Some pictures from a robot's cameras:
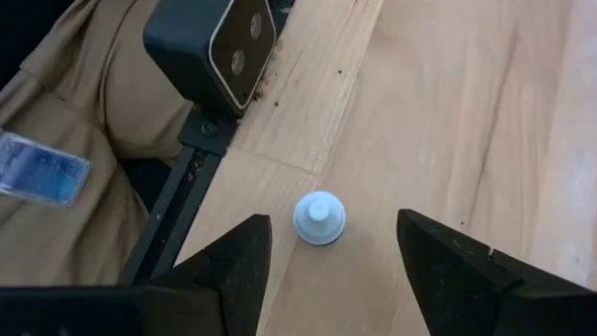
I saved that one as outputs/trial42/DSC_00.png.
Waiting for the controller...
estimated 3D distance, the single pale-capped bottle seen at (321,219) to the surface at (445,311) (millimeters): 38
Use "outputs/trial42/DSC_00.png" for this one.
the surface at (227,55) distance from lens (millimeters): 115
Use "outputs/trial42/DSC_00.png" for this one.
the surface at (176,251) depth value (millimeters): 135
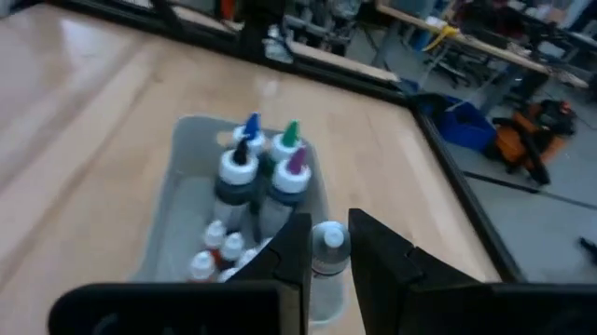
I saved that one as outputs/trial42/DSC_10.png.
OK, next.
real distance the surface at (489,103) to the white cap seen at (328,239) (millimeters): 3290
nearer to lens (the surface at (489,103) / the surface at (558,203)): surface at (558,203)
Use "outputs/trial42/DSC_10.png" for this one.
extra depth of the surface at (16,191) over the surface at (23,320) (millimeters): 62
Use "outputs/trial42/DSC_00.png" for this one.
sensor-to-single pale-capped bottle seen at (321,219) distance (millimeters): 91
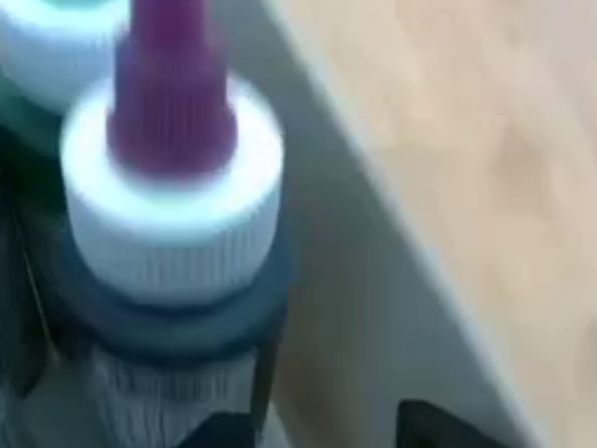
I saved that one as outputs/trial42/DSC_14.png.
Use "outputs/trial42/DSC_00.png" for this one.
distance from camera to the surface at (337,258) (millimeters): 131
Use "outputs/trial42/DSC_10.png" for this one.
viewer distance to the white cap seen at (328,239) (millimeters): 90
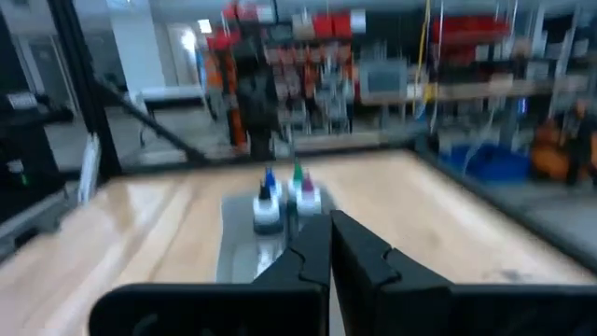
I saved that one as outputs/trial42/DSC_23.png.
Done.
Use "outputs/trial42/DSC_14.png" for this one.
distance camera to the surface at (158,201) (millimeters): 88
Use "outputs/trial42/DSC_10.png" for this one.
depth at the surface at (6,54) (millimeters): 390
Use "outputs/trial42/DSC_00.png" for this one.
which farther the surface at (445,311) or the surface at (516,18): surface at (516,18)
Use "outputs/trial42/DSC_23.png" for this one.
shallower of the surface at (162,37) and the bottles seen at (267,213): bottles seen at (267,213)
